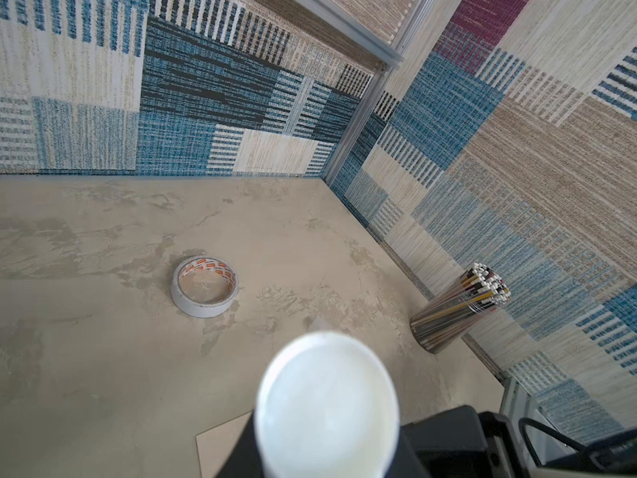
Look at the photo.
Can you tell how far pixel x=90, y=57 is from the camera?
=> 15.1 inches.
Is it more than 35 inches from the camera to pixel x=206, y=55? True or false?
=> False.
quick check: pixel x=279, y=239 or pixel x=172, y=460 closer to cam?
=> Pixel x=172, y=460.
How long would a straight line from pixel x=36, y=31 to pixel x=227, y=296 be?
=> 15.8 inches.
